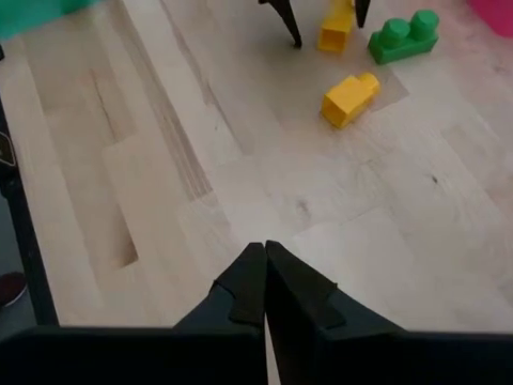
How broad is the yellow block at (346, 99)? Tell me briefly.
Best guess: 3.4 centimeters.
depth of the yellow block at (346, 99)
Tell me briefly.
The depth is 33.9 centimeters.
Longest side of the yellow block at (346, 99) — how long? Tell me briefly.
Best guess, 6.3 centimeters.
